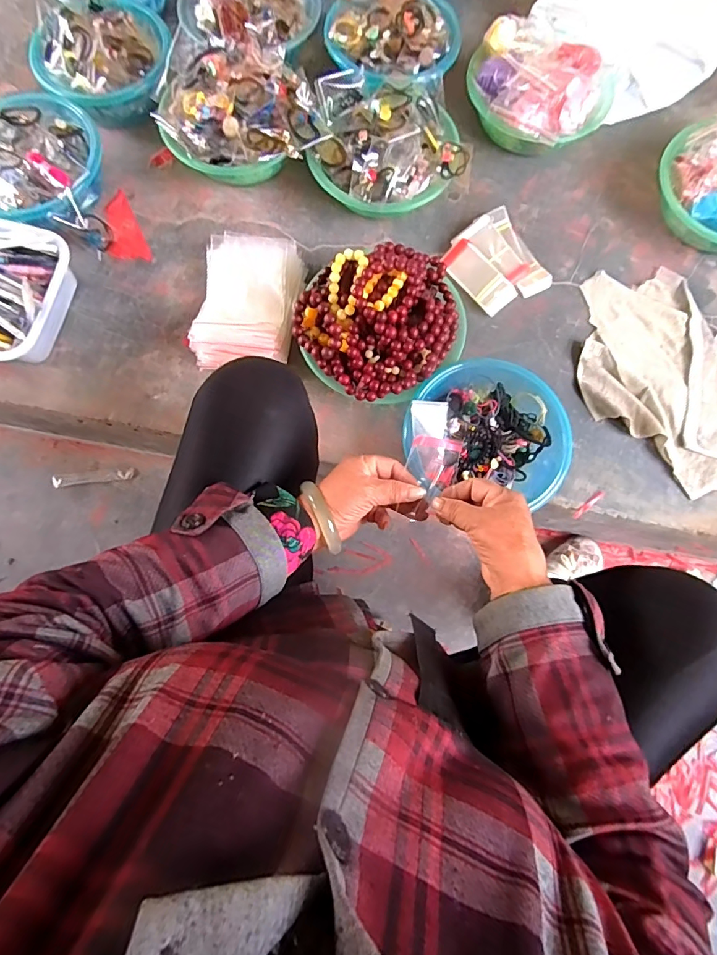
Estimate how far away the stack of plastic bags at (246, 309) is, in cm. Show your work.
Endpoints: (213, 235), (213, 370)
True span ≈ 20.6 cm
Span in pixels = 370 - 235 = 135 px
Focal length ≈ 450 px
Distance from the camera = focal length × true span / span in pixels = 450 × 20.6 / 135 = 68.7 cm
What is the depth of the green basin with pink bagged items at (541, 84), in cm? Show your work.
Endpoints: (469, 63), (603, 122)
True span ≈ 24.5 cm
Span in pixels = √((603 - 469)² + (122 - 63)²) = 146 px
Distance from the camera = focal length × true span / span in pixels = 450 × 24.5 / 146 = 75.5 cm
